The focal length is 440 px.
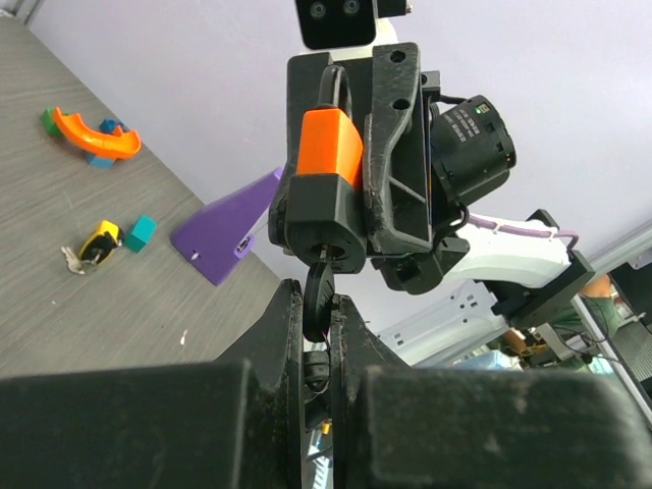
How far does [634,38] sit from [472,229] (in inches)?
20.43

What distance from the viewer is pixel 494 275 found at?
43.8 cm

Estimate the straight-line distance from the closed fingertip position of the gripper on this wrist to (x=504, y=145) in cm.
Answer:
19.2

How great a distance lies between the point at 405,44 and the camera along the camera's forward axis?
0.689 ft

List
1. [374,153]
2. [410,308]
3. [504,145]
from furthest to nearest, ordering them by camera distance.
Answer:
[410,308], [504,145], [374,153]

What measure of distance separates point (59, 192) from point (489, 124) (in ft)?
1.81

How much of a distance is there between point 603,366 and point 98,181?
42.67 inches

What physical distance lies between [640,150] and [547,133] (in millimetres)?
154

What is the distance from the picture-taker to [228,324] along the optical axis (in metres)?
0.68

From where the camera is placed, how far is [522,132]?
2.410ft

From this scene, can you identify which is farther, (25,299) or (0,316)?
(25,299)

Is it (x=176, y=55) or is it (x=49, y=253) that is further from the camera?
(x=176, y=55)

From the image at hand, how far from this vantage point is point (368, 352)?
0.285 ft

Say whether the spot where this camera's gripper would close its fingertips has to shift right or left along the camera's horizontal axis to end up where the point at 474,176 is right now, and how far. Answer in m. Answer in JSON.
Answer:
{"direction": "right", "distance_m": 0.098}

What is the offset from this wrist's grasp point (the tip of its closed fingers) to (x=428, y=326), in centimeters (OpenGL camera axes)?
(13.5, -8.8, -42.2)

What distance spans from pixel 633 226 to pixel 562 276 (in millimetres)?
422

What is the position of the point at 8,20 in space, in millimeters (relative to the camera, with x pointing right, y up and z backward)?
(-521, 367, -723)

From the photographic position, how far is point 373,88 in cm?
19.8

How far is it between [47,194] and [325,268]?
0.57 m

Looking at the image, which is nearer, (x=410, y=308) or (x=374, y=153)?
(x=374, y=153)

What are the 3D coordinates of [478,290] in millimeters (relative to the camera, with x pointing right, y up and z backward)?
(187, -57, -538)

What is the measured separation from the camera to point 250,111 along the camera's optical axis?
79.2cm

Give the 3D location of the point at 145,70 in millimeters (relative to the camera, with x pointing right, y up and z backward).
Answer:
(-324, 311, -789)

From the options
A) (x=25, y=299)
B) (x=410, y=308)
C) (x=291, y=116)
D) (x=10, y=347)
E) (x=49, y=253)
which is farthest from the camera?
(x=410, y=308)

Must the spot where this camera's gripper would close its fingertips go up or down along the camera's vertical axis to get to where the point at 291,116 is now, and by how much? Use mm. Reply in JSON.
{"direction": "up", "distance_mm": 77}

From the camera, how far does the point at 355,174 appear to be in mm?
147

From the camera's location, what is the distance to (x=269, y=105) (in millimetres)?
783
